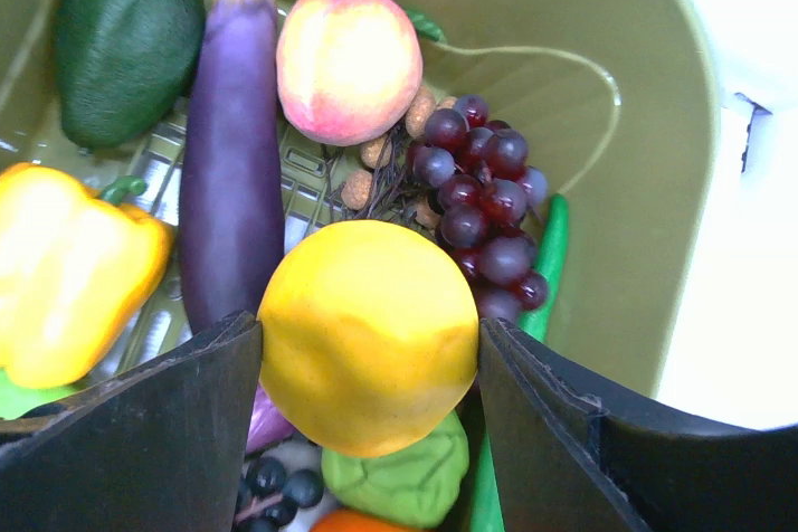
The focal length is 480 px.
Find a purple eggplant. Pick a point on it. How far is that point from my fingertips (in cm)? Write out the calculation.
Where the fingertips would meet: pixel (369, 321), depth ≈ 14.9 cm
Purple eggplant: pixel (231, 230), depth ≈ 21.8 cm
Forward = object depth - fingertip depth = 21.8 - 14.9 = 6.9 cm
Right of the fingertips ≈ -6.3 cm
Down from the fingertips ≈ -3.2 cm
Total distance = √(forward² + right² + down²) = √(6.9² + (-6.3)² + (-3.2)²) = 9.9 cm
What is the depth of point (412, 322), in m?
0.125
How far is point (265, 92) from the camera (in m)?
0.227
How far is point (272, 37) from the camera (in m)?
0.229
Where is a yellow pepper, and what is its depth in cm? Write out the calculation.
Location: (59, 255)
Edge pixels: (27, 387), (78, 181)
Span in pixels = √((78 - 27)² + (387 - 181)²) = 212 px
True span ≈ 8.3 cm
Depth = focal length × true span / span in pixels = 480 × 8.3 / 212 = 18.8 cm
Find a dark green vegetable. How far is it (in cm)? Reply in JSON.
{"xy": [129, 37], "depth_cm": 20.1}
